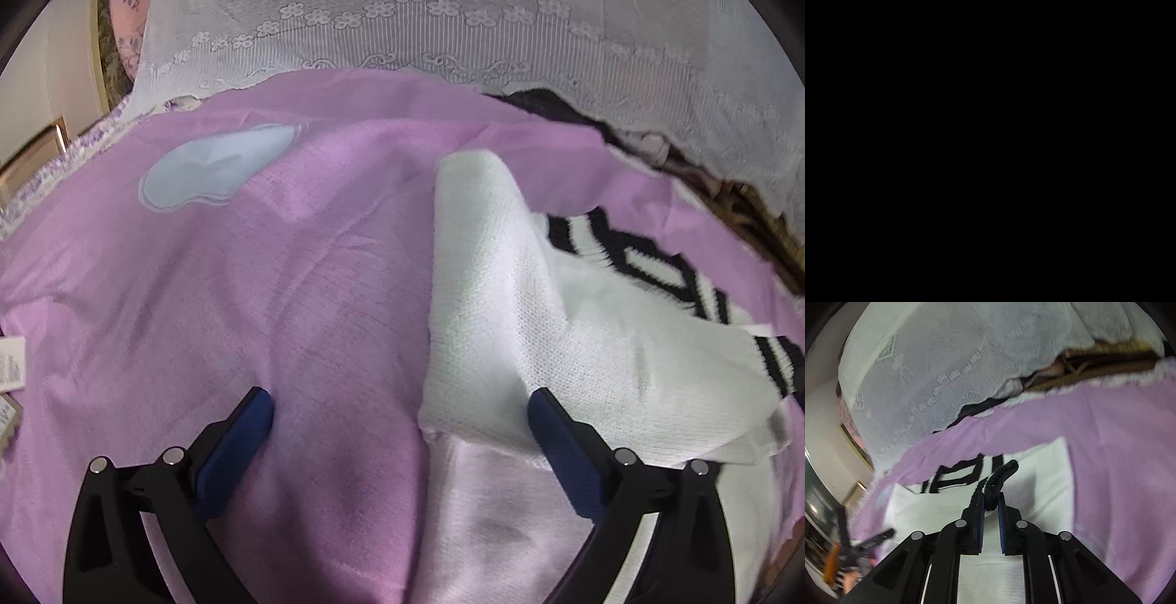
Give the depth of pixel (1095, 404) relative to the camera. (in mm) Digits only.
190
Relative to the camera, is pixel (1020, 522) nearer than the black-and-white sleeve cuff at pixel (998, 481)?
yes
Would you say pixel (946, 506) is behind pixel (889, 439), depth-wise, from the camera's view?
no
How far into the scene is pixel (1049, 382), counting from the camera? (in mm) Digits only.
401
